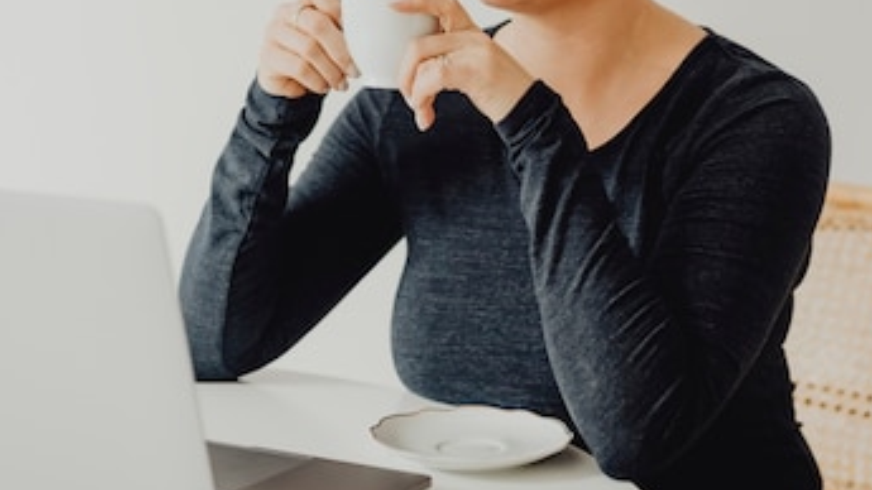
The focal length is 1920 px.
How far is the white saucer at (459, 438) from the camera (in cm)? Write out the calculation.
Opposite edges: (371, 434), (572, 443)
True span: about 15.9 cm
Span in pixels = sqrt((572 - 371)^2 + (443 - 434)^2) = 201 px
Depth = focal length * true span / span in pixels = 1920 * 15.9 / 201 = 151.9 cm
